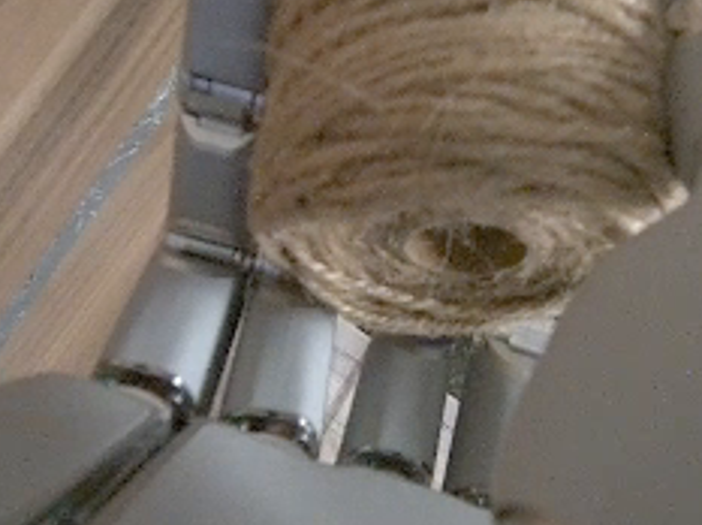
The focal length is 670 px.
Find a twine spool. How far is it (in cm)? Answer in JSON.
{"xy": [465, 146], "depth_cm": 8.7}
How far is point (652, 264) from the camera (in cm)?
6.2
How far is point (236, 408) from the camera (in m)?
0.109
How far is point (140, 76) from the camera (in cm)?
28.3
